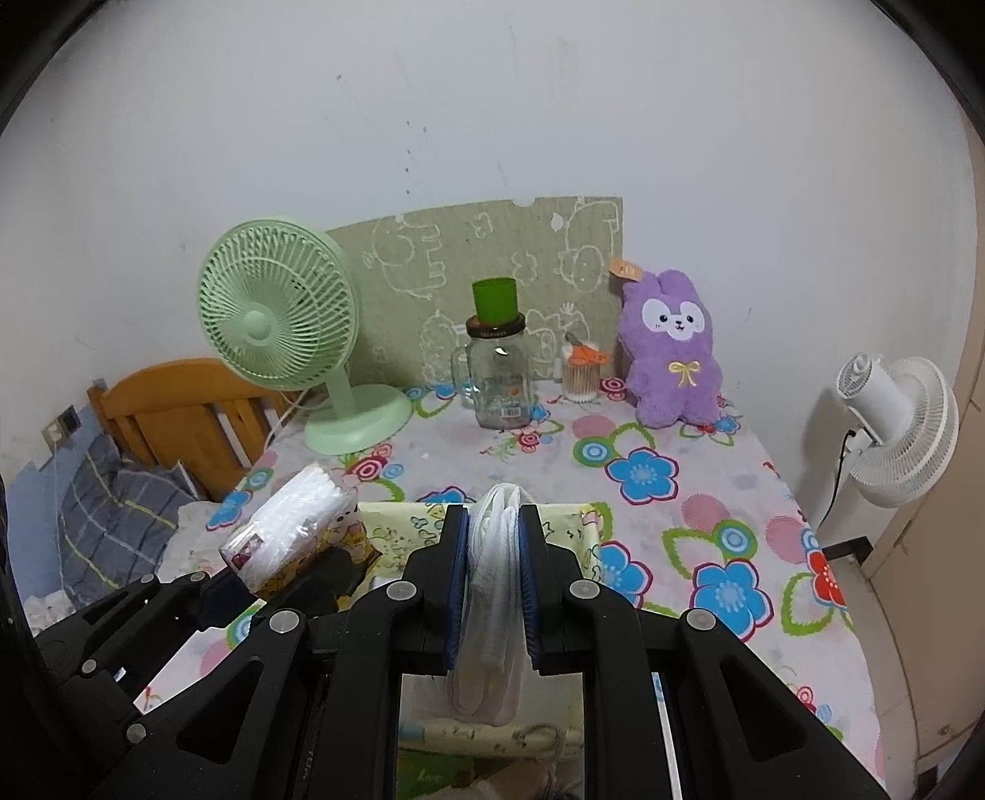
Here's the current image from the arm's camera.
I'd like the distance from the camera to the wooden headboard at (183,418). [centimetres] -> 70.1
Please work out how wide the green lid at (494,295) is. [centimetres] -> 4.9
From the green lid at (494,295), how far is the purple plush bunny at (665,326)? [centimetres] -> 22.2
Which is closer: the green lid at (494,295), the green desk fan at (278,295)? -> green desk fan
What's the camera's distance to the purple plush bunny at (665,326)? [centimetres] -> 43.8
